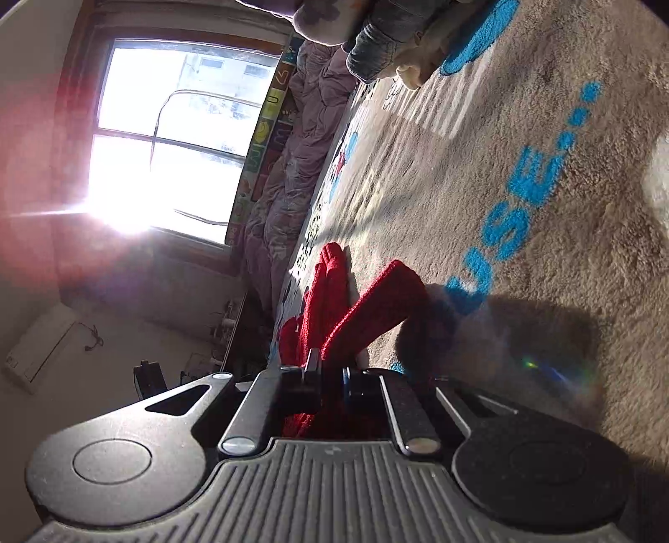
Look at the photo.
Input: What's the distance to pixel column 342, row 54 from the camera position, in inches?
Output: 41.1 in.
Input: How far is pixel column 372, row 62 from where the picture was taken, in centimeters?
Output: 18.6 cm.
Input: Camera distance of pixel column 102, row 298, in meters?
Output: 2.276 m.
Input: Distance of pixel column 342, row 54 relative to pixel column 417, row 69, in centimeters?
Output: 111.0 cm.
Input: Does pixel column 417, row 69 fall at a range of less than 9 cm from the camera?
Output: No.
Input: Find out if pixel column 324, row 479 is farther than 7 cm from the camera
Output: No.
